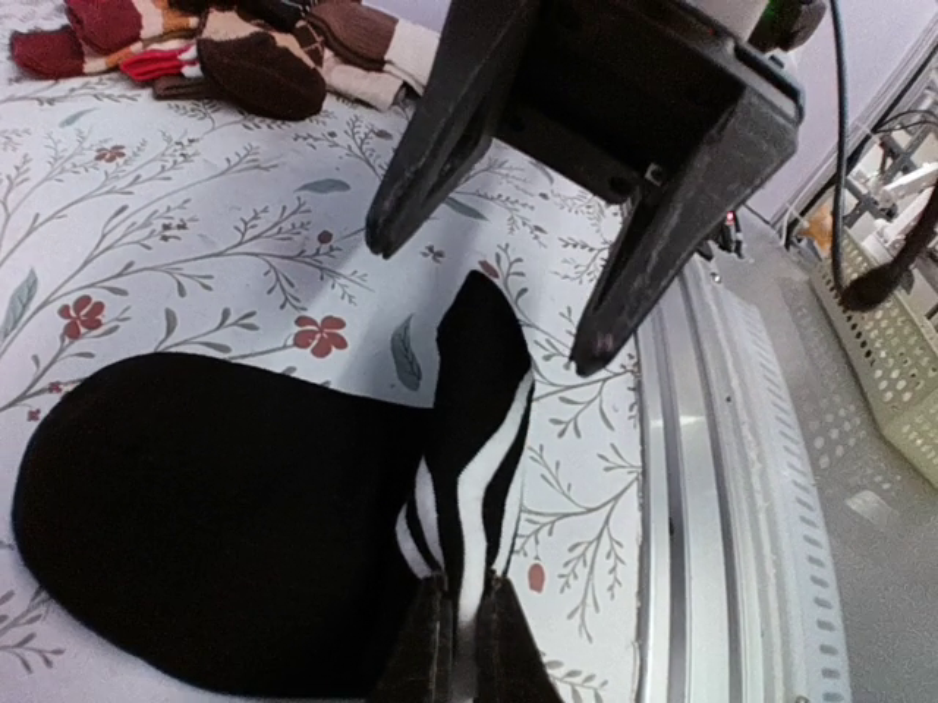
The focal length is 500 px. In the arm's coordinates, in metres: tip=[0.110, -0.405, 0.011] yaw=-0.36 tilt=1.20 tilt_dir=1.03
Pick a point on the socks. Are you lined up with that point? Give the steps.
Socks: pixel (222, 511)
Spot straight below the gripper: (429, 612)
Offset right in the image ≈ -0.052 m
Offset up in the image ≈ 0.014 m
Image right, in the arm's axes = (cos(yaw), sin(yaw)) = (cos(-0.36), sin(-0.36)) = (0.936, -0.352)
Image up, in the arm's axes = (-sin(yaw), cos(yaw)) = (0.352, 0.936)
Move = offset right × image right + offset up × image up = -0.052 × (0.936, -0.352) + 0.014 × (0.352, 0.936) = (-0.044, 0.031) m
Target = tip + move = (0.110, -0.405) + (-0.044, 0.031) = (0.066, -0.374) m
Length of the move = √((-0.044)² + 0.031²) = 0.054 m
Lined up (within 0.02 m)? 0.054 ≥ 0.02, so no
